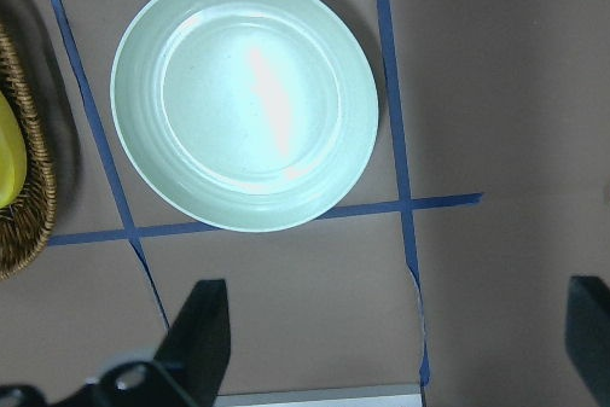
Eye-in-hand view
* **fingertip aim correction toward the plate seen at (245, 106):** left by 4in; up by 1in
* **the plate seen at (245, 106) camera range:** 17in
